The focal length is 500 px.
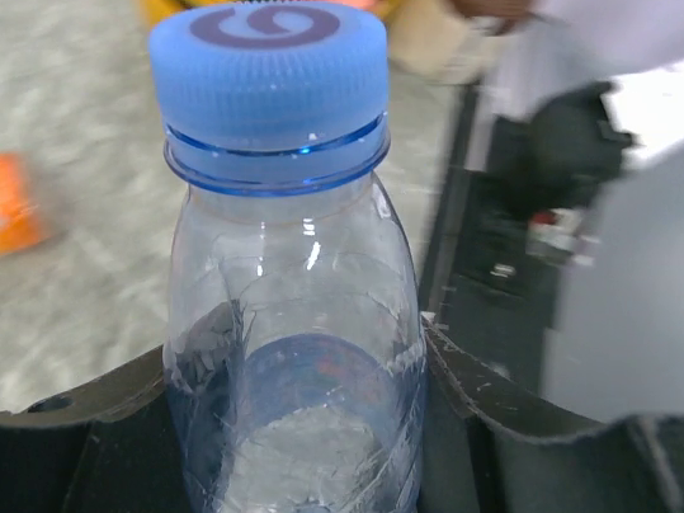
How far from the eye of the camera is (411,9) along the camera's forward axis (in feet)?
1.57

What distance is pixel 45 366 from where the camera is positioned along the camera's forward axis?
13.13 inches

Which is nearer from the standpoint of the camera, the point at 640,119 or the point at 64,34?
the point at 640,119

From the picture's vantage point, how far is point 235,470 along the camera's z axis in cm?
8.1

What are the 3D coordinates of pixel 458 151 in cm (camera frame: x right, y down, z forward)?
(12.2, -10.9, 51.9)

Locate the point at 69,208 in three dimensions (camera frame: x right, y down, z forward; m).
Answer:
(-0.205, -0.036, 0.371)

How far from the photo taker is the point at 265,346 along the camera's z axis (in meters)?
0.07

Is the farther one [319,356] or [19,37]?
[19,37]

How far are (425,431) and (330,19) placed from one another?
7.1 centimetres

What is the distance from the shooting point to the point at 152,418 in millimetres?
75

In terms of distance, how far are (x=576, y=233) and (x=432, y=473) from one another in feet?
1.65

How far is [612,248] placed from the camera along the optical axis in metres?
0.54

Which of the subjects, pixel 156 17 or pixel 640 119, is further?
pixel 156 17

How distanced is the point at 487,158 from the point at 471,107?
65 mm

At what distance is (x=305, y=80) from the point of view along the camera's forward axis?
0.05 m

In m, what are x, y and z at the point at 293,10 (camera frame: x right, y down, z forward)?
(-0.006, -0.032, 0.064)

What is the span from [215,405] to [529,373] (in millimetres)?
429

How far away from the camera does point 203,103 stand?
5.5cm

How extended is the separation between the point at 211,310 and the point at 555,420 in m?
0.05

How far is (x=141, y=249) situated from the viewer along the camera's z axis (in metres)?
0.38

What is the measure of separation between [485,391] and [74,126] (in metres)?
0.41

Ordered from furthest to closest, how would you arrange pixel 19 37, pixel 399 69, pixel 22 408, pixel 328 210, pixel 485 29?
pixel 399 69, pixel 485 29, pixel 19 37, pixel 22 408, pixel 328 210

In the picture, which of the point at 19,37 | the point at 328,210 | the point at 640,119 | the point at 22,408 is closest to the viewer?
the point at 328,210
